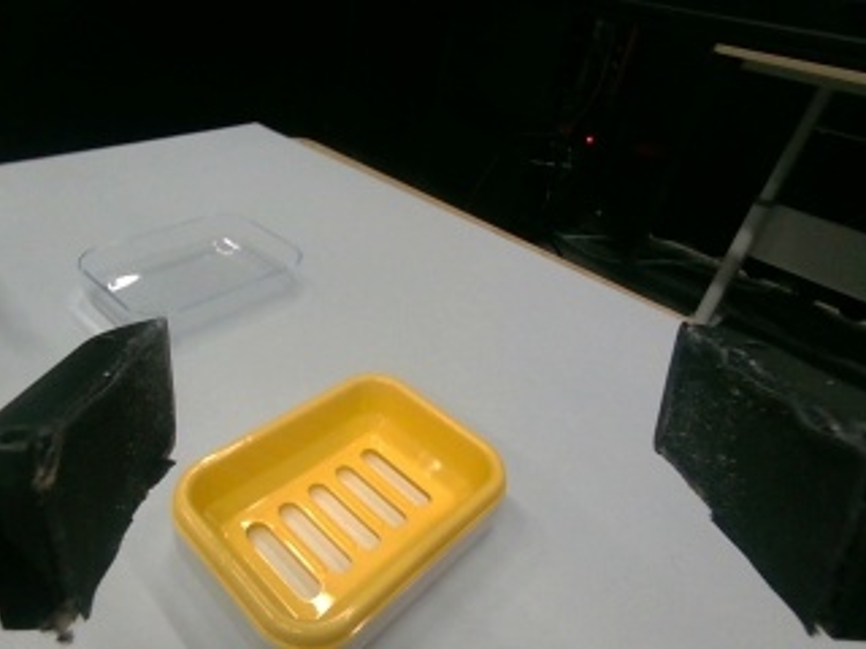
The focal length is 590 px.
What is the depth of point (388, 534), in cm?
25.7
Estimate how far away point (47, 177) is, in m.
0.541
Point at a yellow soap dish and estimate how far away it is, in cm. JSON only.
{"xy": [326, 509], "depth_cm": 26.3}
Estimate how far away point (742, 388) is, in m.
0.077
